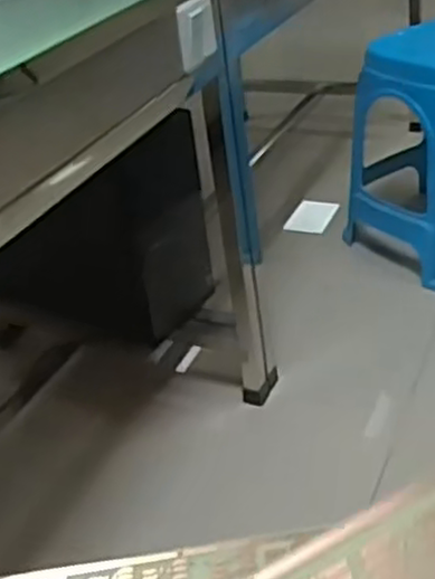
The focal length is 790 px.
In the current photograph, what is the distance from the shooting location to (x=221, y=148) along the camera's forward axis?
116.3cm

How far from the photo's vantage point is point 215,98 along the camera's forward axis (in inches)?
43.88

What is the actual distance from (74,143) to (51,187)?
14.3 cm

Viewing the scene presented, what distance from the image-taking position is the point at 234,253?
124.7 cm

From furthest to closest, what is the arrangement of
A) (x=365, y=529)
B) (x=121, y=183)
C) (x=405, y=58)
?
(x=405, y=58), (x=121, y=183), (x=365, y=529)

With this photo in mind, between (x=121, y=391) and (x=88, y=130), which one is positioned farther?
(x=121, y=391)

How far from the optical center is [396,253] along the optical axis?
1.680 m

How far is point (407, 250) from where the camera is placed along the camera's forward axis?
1660mm

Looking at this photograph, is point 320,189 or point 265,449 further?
point 320,189

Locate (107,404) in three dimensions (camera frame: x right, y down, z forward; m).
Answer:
(-0.186, 0.194, 1.368)

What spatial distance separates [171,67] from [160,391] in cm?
62.7

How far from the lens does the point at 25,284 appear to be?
1.545 m

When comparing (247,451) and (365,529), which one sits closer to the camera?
(365,529)

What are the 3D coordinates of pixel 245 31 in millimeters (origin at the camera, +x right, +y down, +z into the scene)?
(42, -390, 1160)

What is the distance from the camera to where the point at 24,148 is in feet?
2.830

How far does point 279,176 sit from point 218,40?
126.8 centimetres

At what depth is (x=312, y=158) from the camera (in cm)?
239.6

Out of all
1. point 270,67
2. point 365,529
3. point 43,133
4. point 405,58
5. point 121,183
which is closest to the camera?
point 365,529

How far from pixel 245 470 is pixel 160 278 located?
13.39 inches

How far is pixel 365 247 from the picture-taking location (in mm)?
1774

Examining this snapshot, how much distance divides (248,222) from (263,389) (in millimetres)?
320

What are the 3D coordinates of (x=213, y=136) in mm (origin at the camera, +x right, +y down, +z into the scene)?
(-7, -225, 1146)

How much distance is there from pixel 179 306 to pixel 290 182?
1.086 metres
